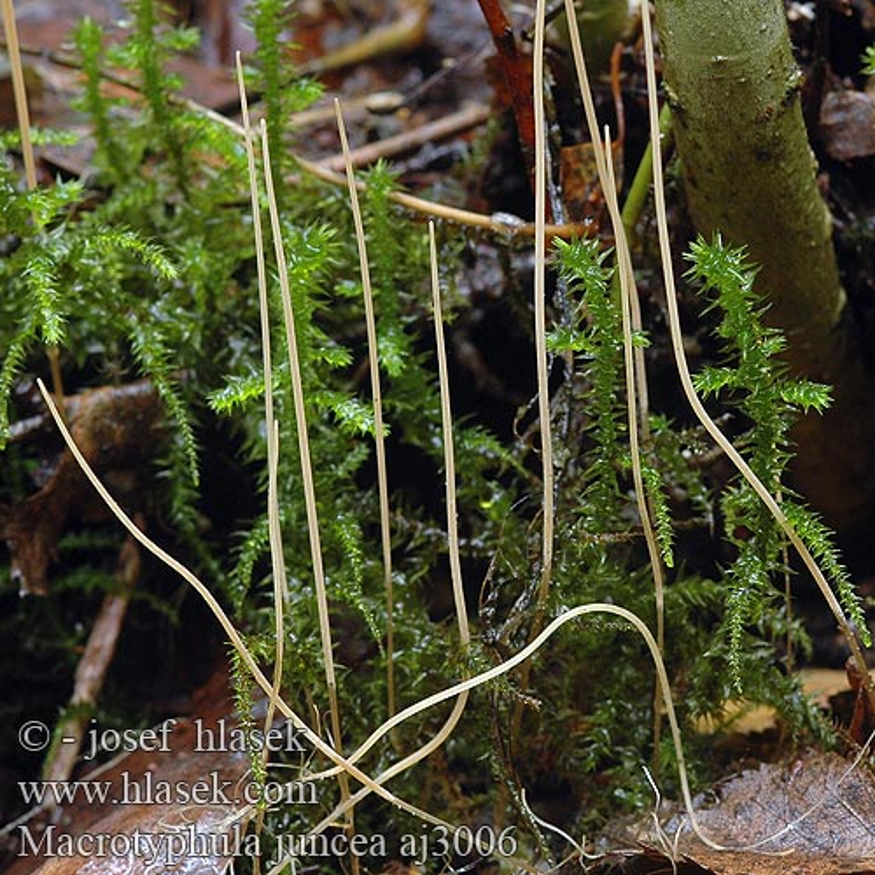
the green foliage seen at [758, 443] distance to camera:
15.5 cm.
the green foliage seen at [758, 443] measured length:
4.1 cm.
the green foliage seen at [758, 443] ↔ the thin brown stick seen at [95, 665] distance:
7.5 cm.
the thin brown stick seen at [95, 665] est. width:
0.3 cm.
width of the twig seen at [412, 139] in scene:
0.2 cm.
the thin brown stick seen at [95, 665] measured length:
2.9 cm.
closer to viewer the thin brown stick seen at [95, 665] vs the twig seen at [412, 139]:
The thin brown stick.
